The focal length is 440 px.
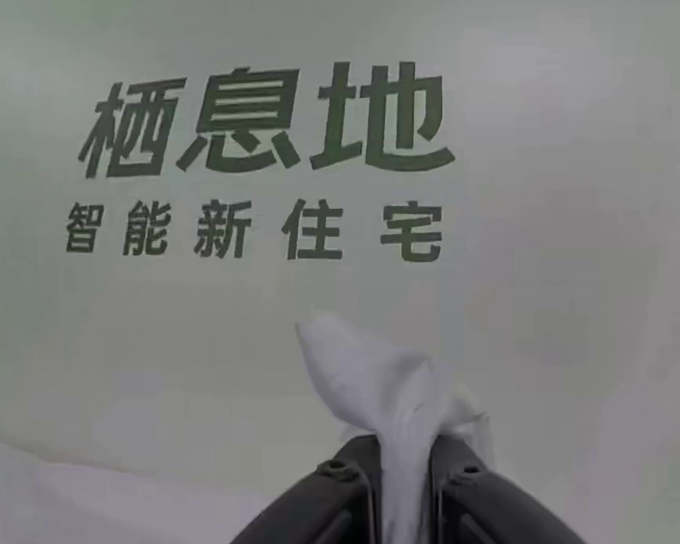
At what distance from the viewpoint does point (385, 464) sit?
0.324 feet

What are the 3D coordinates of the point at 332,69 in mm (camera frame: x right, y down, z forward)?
(-10, -154, 319)

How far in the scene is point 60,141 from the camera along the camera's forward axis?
0.350 metres

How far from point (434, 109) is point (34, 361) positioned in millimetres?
369

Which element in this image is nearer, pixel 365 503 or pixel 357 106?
pixel 365 503

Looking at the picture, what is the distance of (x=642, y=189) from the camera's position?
0.261m

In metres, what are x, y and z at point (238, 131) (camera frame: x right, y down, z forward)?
(-0.078, -0.103, 0.319)

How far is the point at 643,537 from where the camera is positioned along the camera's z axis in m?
0.213

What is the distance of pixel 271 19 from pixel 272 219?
7.23 inches

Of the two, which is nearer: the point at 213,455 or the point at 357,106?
the point at 213,455

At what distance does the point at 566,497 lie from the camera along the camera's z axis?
23.1 cm

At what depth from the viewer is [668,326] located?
9.42 inches

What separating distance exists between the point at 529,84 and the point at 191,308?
29.2 centimetres

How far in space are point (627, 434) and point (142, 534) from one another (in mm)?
337

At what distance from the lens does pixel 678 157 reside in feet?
0.852

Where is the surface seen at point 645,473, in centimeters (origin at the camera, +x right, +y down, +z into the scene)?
(19.1, 13.6, 22.3)

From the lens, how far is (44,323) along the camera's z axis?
12.37 inches

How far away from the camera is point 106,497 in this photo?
278 millimetres

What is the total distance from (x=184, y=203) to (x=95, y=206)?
85 millimetres

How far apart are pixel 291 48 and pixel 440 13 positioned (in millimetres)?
125
